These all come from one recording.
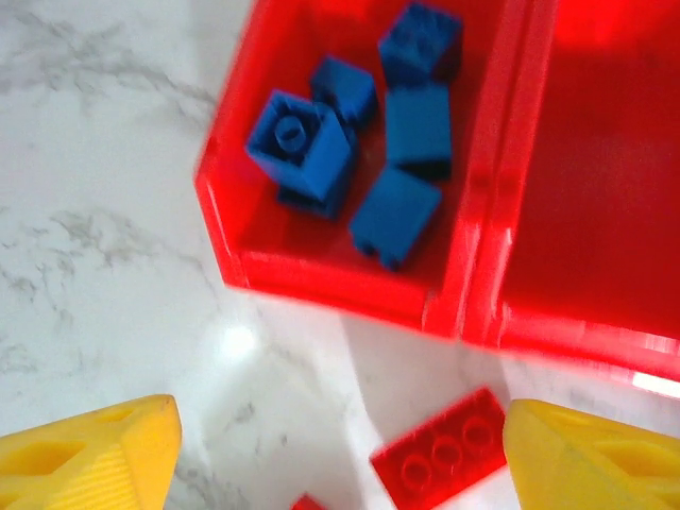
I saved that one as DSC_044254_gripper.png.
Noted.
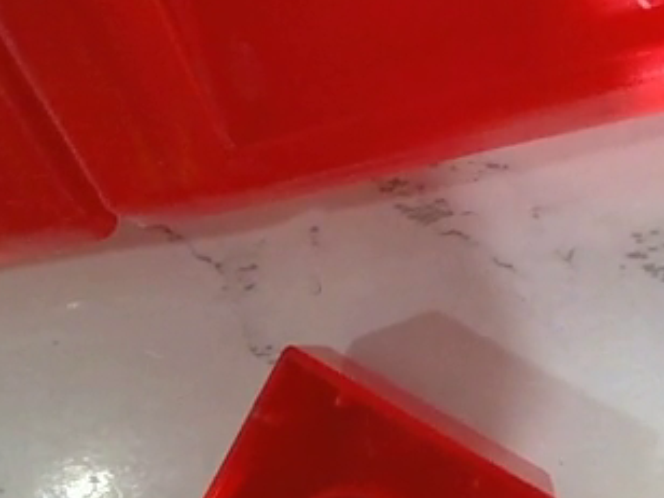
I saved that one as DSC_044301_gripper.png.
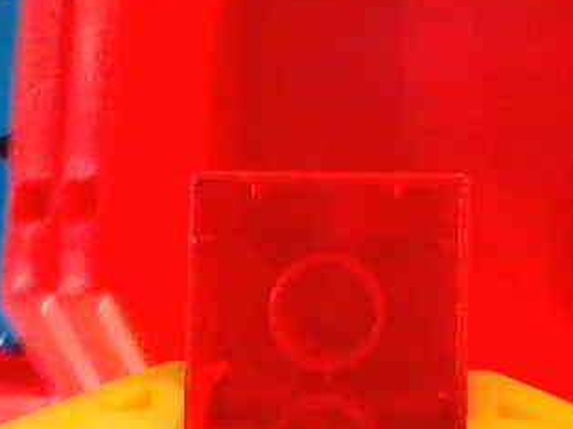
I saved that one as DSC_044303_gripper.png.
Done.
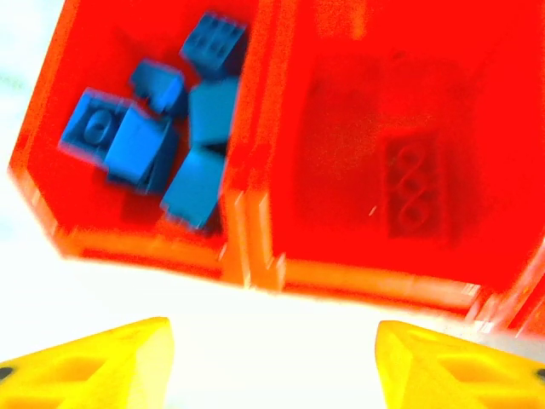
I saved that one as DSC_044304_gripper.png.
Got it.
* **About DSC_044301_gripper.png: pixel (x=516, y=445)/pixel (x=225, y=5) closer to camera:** Pixel (x=225, y=5)
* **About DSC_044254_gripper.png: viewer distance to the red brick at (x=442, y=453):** 18 cm
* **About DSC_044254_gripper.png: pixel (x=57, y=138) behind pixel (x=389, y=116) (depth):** 10 cm
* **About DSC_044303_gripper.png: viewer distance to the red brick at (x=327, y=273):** 8 cm
